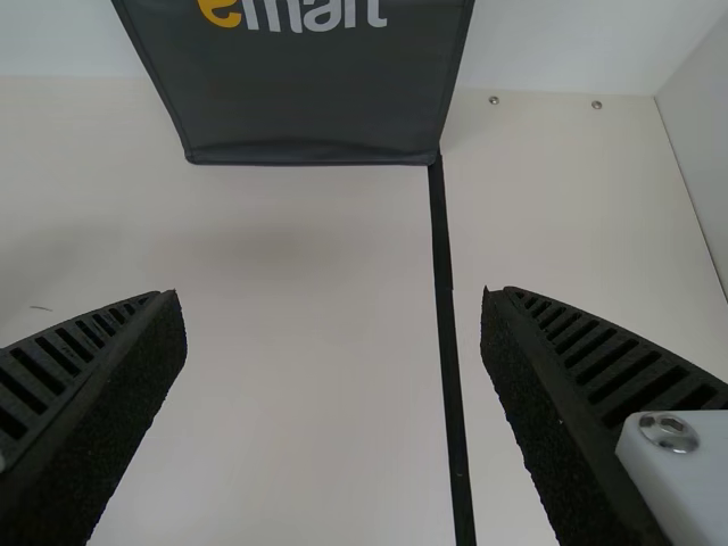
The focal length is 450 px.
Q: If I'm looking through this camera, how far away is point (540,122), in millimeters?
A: about 576mm
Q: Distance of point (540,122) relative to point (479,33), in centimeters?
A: about 14cm
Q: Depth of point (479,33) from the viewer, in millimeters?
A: about 526mm
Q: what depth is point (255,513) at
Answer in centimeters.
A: about 38cm
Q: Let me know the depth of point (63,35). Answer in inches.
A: about 21in
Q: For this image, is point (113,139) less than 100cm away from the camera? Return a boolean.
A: true
